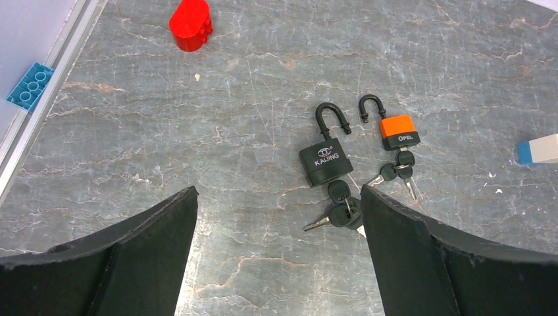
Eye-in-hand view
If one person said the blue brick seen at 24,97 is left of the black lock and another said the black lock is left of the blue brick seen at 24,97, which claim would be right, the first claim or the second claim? the first claim
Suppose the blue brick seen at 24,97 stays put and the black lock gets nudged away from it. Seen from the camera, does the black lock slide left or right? right
